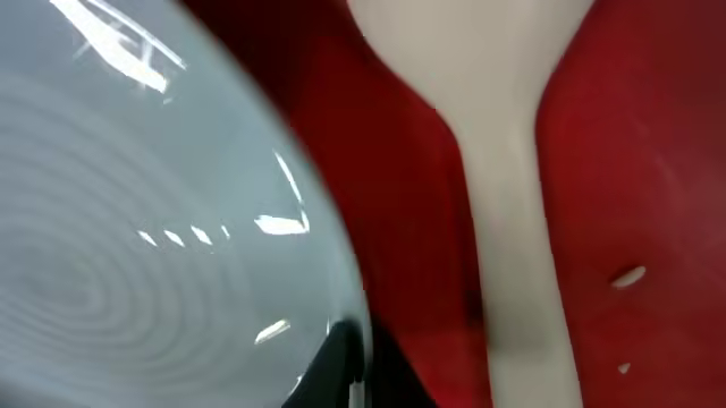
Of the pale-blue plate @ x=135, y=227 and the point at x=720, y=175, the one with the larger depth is the pale-blue plate @ x=135, y=227.
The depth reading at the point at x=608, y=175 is 7cm.
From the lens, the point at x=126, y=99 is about 8cm away.
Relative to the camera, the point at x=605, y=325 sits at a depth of 8cm.
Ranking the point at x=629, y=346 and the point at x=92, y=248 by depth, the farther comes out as the point at x=92, y=248.
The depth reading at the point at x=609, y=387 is 9cm.
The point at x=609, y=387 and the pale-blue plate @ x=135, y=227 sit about 13cm from each other.
